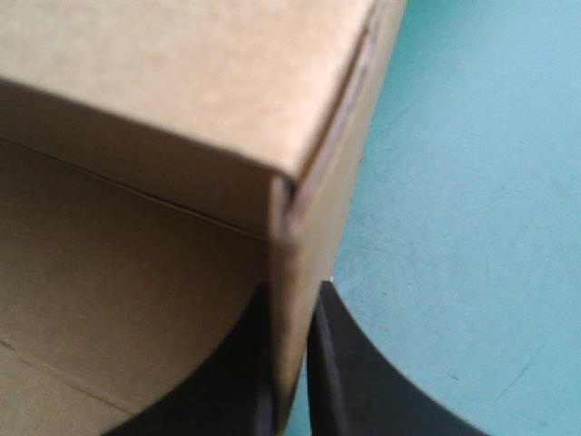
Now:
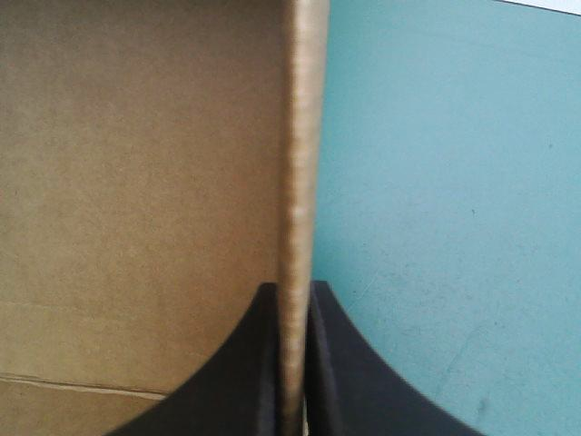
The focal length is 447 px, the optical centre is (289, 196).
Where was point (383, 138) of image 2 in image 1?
[557, 45]
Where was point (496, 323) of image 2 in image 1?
out of view
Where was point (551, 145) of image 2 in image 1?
out of view
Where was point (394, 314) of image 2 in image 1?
[548, 222]
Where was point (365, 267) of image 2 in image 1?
[517, 162]
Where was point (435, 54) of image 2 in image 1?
out of view
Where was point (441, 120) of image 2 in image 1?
out of view
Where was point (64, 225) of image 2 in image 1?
out of view
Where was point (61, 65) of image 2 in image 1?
out of view
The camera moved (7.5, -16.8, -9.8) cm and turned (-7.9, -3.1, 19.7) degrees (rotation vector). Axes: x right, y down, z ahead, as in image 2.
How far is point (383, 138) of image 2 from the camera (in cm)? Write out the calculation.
Same point in image 1: (557, 45)
Lens distortion: small
Corrected for the turn = (557, 45) rotated by (7.9, 3.1, -19.7) degrees = (526, -130)
Disparity in y = -130 - 138 = -268 px
Pixels from centre = -130 - 196 = -326 px
Depth = (focal length × move down - pixels from centre × move ahead) / disparity = (447 × (-16.8) - (-326) × (-9.8)) / (-268) = (-7509.6 - 3194.8) / (-268) = -10704.4 / (-268) = 39.9 cm
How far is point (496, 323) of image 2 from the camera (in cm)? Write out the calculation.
Same point in image 1: out of view, so can't triangulate
Depth by eye ≈ 34.1 cm
